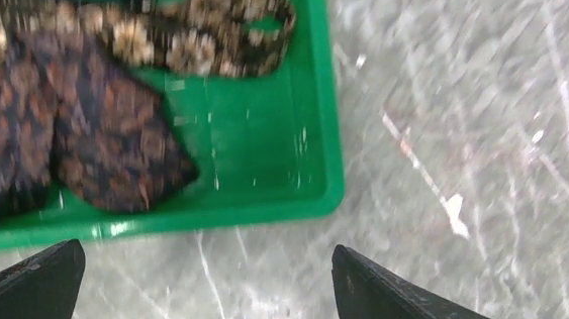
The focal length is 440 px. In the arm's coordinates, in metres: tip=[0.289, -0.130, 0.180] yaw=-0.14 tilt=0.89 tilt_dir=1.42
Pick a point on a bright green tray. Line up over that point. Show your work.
Bright green tray: pixel (256, 125)
Spot straight below the gripper: (211, 230)
Error right in the image ≈ 0.031 m
Error up in the image ≈ 0.073 m
Image right, in the arm's axes = (cos(yaw), sin(yaw)) = (cos(-0.14), sin(-0.14)) = (0.990, -0.140)
Image up, in the arm's axes = (-sin(yaw), cos(yaw)) = (0.140, 0.990)
Move = error right × image right + error up × image up = 0.031 × (0.990, -0.140) + 0.073 × (0.140, 0.990) = (0.041, 0.068) m
Goal = tip + move = (0.289, -0.130) + (0.041, 0.068) = (0.330, -0.062) m
Distance to move = √(0.041² + 0.068²) = 0.079 m
Lined up before the move (within 0.02 m)? 0.079 ≥ 0.02, so no
